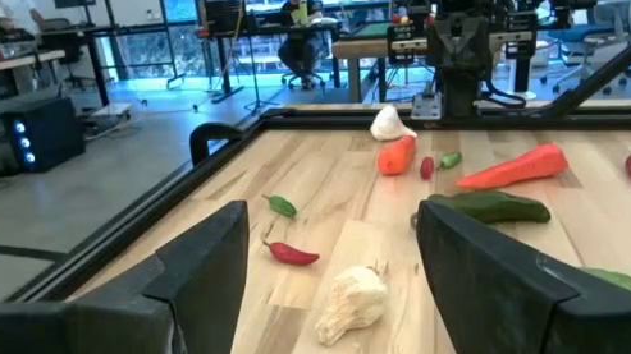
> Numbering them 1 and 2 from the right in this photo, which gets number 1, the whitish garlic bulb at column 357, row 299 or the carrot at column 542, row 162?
the carrot
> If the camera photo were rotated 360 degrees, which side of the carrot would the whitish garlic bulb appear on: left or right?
left
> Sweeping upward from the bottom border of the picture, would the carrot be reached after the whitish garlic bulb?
yes
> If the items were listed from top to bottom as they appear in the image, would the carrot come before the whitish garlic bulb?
yes
